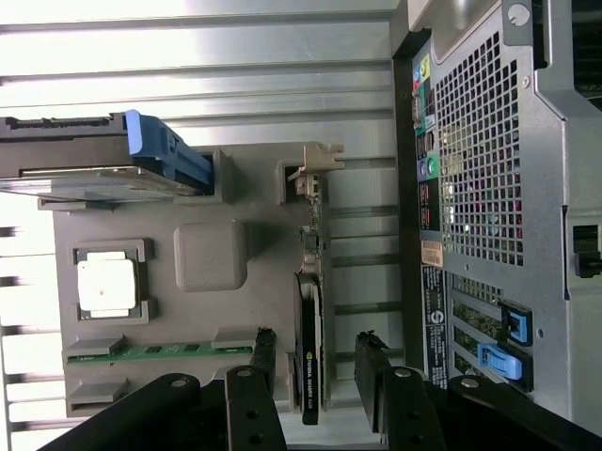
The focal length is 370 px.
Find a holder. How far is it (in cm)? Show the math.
Location: (211, 253)
Edge pixels: (174, 258), (246, 254)
Size in pixels = √((246 - 174)² + (258 - 254)²) = 72 px
Actual size ≈ 3.0 cm
Distance = focal length · actual size / size in pixels = 370 · 3.0 / 72 = 15.4 cm
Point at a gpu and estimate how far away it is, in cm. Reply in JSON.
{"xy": [308, 352], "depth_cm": 22.3}
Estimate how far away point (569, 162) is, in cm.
13.5
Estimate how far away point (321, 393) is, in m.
0.227
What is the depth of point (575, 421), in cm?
13.9
